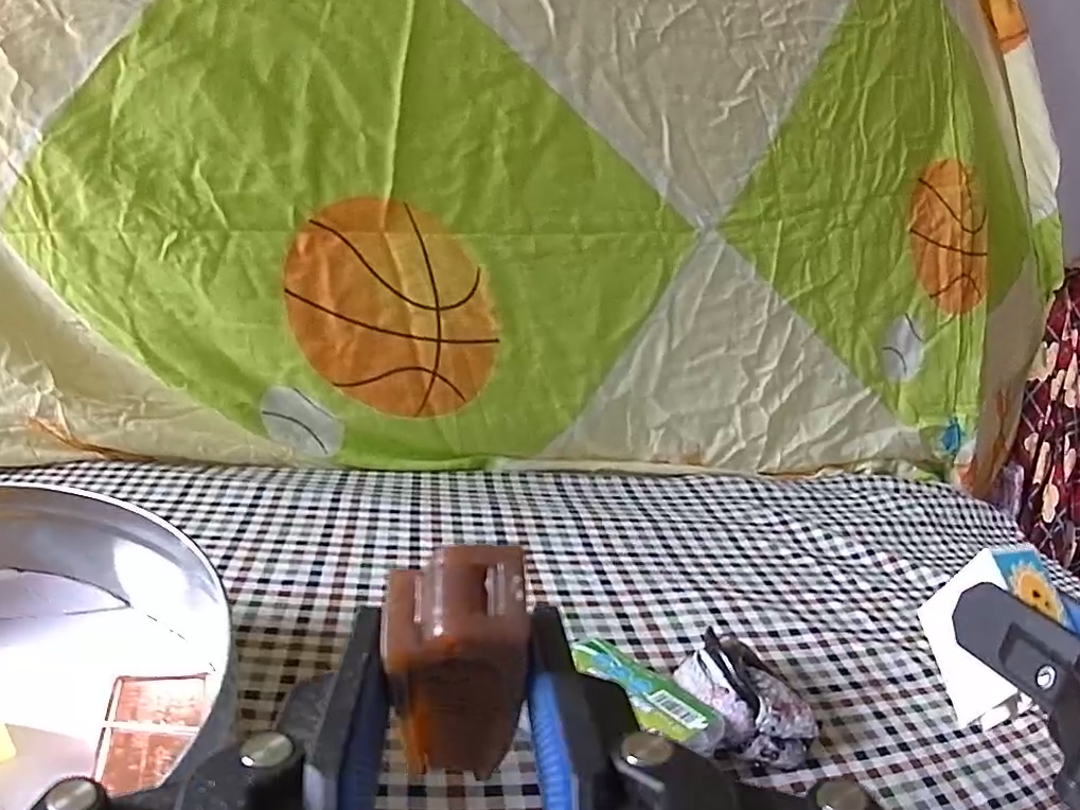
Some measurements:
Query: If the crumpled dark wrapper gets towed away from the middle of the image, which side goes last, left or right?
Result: Left
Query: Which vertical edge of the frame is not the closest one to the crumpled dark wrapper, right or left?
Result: Left
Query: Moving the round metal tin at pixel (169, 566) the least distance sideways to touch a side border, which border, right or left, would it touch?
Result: Left
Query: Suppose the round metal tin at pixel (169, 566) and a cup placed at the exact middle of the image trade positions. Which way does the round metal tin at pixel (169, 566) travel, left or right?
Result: Right
